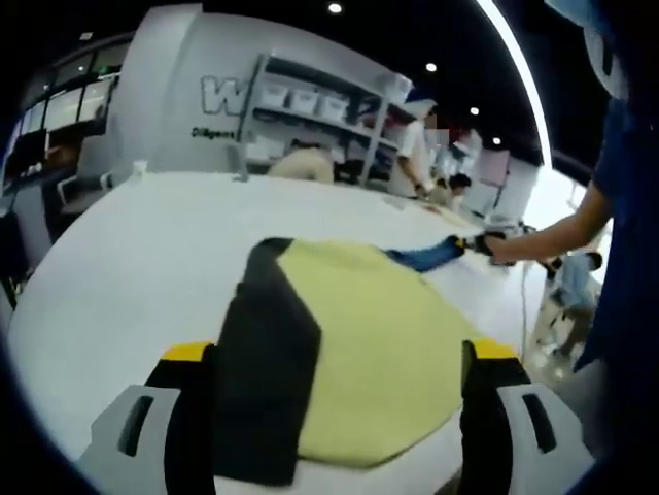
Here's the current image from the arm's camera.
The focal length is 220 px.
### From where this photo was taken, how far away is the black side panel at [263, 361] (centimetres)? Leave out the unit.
19.9

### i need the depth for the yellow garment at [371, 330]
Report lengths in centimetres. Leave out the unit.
28.6

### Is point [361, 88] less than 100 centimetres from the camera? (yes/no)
No.

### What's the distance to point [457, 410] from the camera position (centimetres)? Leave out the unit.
17.8

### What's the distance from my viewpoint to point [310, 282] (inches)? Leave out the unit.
13.7

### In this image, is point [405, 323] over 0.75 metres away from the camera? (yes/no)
No.

